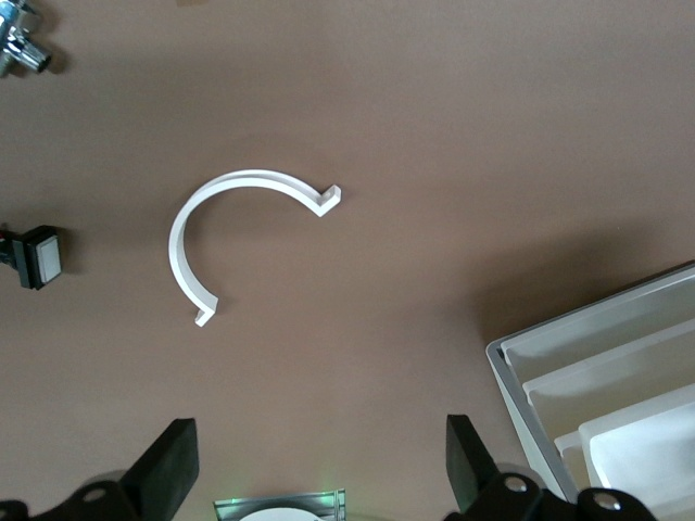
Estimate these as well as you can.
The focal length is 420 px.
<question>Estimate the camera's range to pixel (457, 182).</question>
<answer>39cm</answer>
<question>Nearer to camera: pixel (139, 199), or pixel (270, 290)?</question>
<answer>pixel (139, 199)</answer>
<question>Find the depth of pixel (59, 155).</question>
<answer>35cm</answer>
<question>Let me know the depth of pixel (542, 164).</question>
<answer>39cm</answer>
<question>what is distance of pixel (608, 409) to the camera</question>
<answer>42cm</answer>
